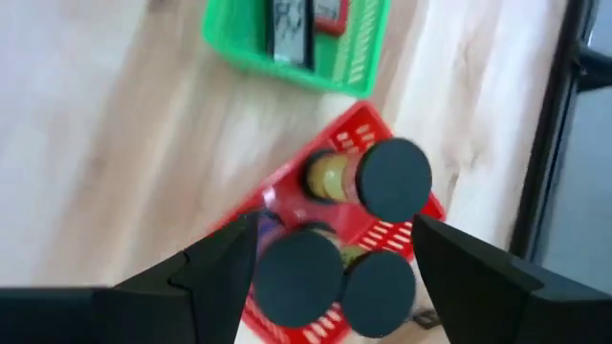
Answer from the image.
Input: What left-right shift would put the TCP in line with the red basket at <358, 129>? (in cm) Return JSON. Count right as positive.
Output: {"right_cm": 2.7}
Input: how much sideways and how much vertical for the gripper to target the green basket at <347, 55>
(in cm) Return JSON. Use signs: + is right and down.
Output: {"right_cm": 2.1, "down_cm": -5.7}
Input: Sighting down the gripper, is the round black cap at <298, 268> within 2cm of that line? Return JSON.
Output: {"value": false}
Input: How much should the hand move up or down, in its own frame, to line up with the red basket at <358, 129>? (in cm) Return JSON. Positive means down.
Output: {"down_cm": -0.6}
